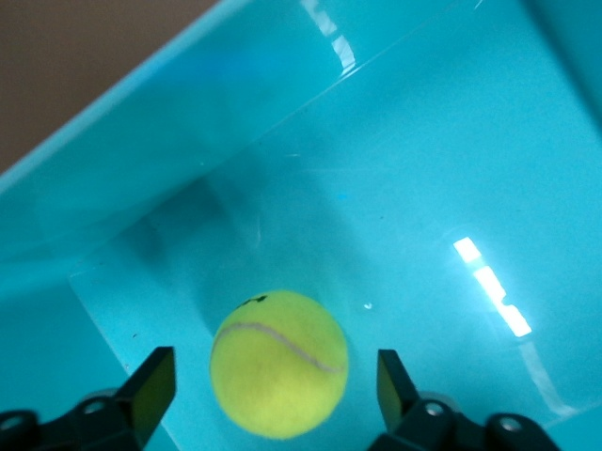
The distance between the lens and point <524, 119> is 6.8 in.
The depth gap between point <149, 388> and the farther point <359, 423> is 3.5 in.
Of point <439, 437> and point <89, 56>, the one with the larger depth is point <89, 56>.
Point <77, 434> sits 3.8 in from the camera.
Along the camera's viewing axis, point <428, 318> is 7.6 in out.
